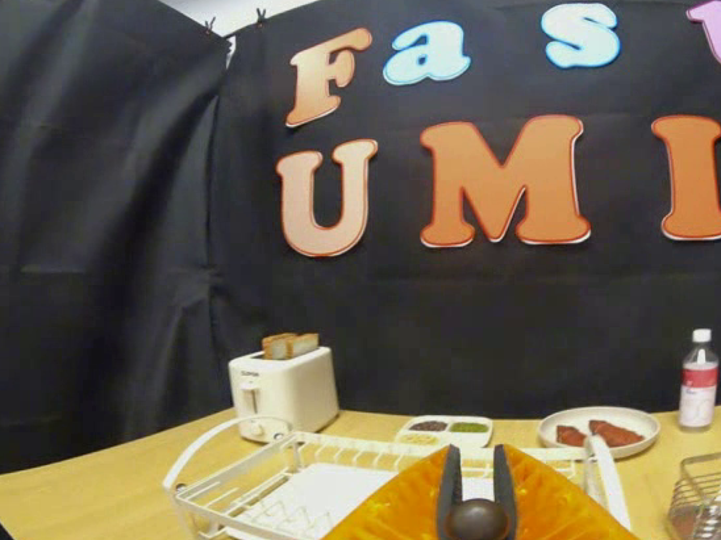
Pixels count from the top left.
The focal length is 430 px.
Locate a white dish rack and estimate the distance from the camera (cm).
(266, 490), 47.4 cm
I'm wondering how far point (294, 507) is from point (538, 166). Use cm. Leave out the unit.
79.5
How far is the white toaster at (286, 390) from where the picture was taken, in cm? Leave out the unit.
64.5
